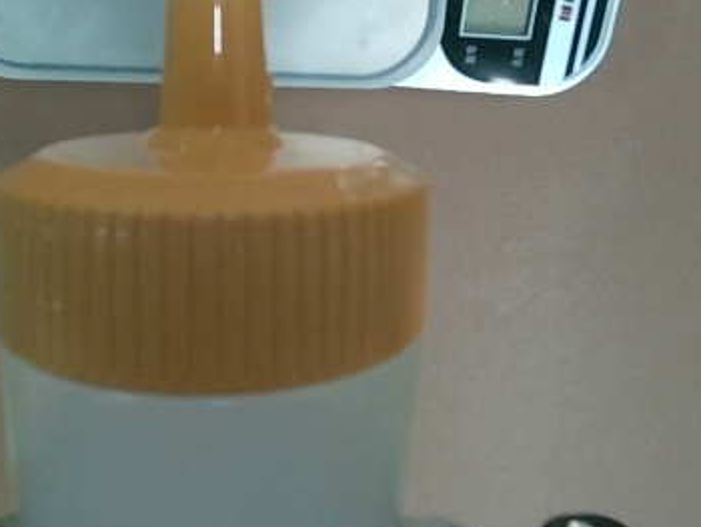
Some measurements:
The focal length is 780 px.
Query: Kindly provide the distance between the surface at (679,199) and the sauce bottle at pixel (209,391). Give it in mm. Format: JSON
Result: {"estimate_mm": 251}
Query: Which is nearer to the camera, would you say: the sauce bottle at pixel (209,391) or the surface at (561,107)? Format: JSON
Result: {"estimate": "sauce bottle at pixel (209,391)"}
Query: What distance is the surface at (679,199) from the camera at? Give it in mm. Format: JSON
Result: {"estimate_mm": 285}
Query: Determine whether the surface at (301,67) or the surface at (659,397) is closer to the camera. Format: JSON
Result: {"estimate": "surface at (301,67)"}
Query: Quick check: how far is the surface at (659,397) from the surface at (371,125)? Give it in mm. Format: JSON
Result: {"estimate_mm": 174}
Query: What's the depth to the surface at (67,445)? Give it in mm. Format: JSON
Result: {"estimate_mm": 77}
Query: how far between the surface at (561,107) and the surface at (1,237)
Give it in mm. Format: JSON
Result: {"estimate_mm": 218}
